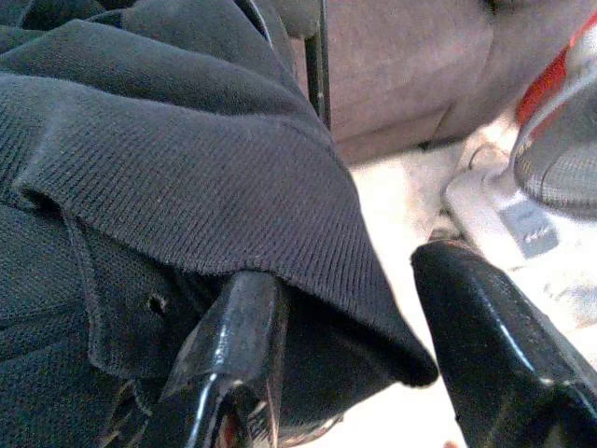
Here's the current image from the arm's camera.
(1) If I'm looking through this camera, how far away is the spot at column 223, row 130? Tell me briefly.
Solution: 101 millimeters, roughly.
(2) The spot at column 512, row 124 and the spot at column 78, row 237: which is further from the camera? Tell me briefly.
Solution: That would be the spot at column 512, row 124.
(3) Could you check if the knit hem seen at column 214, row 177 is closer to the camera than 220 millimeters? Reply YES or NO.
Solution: YES
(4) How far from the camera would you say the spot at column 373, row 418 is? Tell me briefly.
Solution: I'd estimate 733 millimeters.
